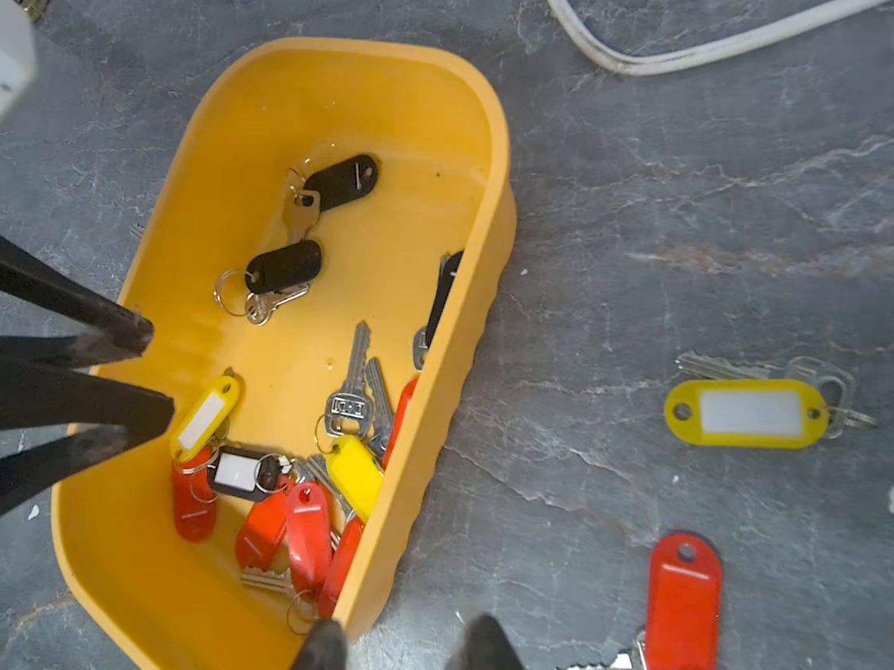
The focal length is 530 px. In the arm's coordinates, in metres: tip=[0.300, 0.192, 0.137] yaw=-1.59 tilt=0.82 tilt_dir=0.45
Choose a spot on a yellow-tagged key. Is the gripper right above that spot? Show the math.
Yellow-tagged key: at (743, 413)
Spot straight below the gripper: (549, 545)
Offset right in the image ≈ 0.070 m
Offset up in the image ≈ 0.045 m
Image right, in the arm's axes = (cos(yaw), sin(yaw)) = (cos(-1.59), sin(-1.59)) = (-0.019, -1.000)
Image up, in the arm's axes = (-sin(yaw), cos(yaw)) = (1.000, -0.019)
Move = offset right × image right + offset up × image up = 0.070 × (-0.019, -1.000) + 0.045 × (1.000, -0.019) = (0.044, -0.071) m
Target = tip + move = (0.300, 0.192) + (0.044, -0.071) = (0.344, 0.121) m
Length of the move = √(0.044² + (-0.071)²) = 0.084 m
Lined up (within 0.02 m)? 0.084 ≥ 0.02, so no
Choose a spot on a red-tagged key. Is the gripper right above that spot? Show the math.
Red-tagged key: at (684, 616)
Spot straight below the gripper: (549, 545)
Offset right in the image ≈ 0.045 m
Offset up in the image ≈ -0.018 m
Image right, in the arm's axes = (cos(yaw), sin(yaw)) = (cos(-1.59), sin(-1.59)) = (-0.019, -1.000)
Image up, in the arm's axes = (-sin(yaw), cos(yaw)) = (1.000, -0.019)
Move = offset right × image right + offset up × image up = 0.045 × (-0.019, -1.000) + (-0.018) × (1.000, -0.019) = (-0.019, -0.045) m
Target = tip + move = (0.300, 0.192) + (-0.019, -0.045) = (0.281, 0.147) m
Length of the move = √((-0.019)² + (-0.045)²) = 0.049 m
Lined up (within 0.02 m)? 0.049 ≥ 0.02, so no
